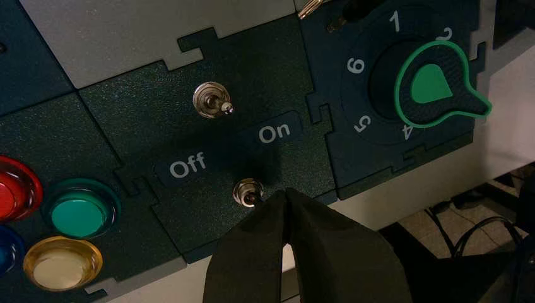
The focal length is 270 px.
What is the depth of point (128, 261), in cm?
14.8
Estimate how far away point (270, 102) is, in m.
0.135
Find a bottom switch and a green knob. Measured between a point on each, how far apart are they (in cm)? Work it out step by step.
Bottom switch: at (248, 192), depth ≈ 14.6 cm
Green knob: at (436, 85), depth ≈ 13.0 cm
Offset in the image plane ≈ 10.6 cm
Depth offset = 14.6 − 13.0 = 1.6 cm
Distance = √(offset in the image plane² + depth offset²) = √(10.6² + 1.6²) = 10.7 cm
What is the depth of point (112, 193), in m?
0.130
